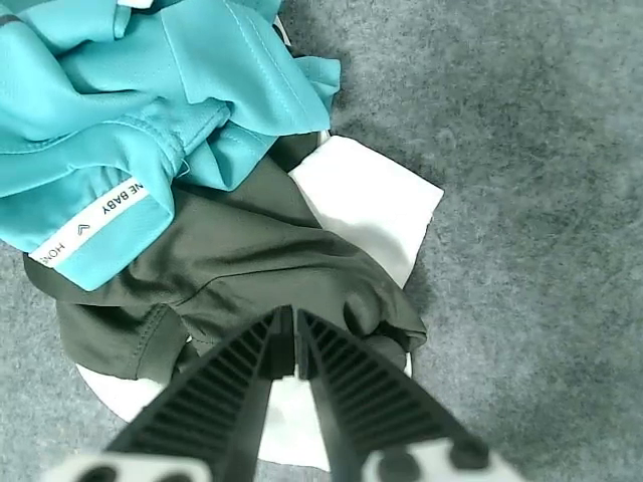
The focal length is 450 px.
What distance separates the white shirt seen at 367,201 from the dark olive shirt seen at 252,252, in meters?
I get 0.065 m.
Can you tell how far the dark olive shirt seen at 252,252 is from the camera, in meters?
It's 0.221 m away.
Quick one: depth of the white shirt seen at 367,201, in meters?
It's 0.236 m away.
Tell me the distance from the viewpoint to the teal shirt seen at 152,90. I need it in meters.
The teal shirt seen at 152,90 sits about 0.173 m away.
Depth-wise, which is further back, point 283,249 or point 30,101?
Point 283,249 is deeper.
